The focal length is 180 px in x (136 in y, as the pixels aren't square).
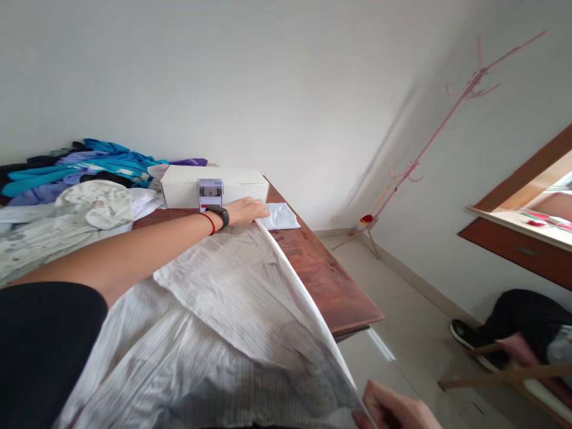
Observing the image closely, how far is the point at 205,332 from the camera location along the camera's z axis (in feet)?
0.923

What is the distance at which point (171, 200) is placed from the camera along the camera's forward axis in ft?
1.880

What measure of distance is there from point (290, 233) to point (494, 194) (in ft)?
3.895

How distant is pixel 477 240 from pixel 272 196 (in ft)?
3.905

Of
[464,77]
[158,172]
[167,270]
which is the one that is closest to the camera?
[167,270]

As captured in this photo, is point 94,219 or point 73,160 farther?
point 73,160

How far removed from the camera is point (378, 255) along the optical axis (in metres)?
1.646

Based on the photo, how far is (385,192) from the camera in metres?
1.341

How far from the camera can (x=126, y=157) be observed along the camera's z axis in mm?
679

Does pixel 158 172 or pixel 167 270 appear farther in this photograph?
pixel 158 172

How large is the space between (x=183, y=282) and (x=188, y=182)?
37.6cm

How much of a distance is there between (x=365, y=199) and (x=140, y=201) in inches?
58.01

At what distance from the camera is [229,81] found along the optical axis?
980 millimetres

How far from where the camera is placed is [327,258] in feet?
1.679

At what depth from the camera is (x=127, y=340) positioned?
0.862ft

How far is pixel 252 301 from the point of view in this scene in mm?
342

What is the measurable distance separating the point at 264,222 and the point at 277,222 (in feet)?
0.131

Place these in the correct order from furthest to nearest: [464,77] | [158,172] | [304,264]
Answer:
[464,77], [158,172], [304,264]

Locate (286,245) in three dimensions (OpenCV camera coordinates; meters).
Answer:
(0.001, 0.116, 0.528)

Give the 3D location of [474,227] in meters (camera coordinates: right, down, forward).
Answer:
(1.046, 0.091, 1.102)

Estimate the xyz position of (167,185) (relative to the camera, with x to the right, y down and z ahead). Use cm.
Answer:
(-36.5, -11.8, 53.8)

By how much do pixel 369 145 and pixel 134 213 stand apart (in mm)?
1329
